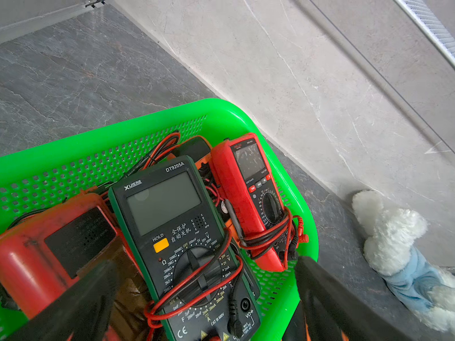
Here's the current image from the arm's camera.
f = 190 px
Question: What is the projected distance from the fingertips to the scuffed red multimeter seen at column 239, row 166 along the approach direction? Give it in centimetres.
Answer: 15.8 cm

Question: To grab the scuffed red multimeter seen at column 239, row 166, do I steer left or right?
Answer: right

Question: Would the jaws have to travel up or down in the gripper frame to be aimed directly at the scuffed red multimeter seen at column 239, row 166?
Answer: down

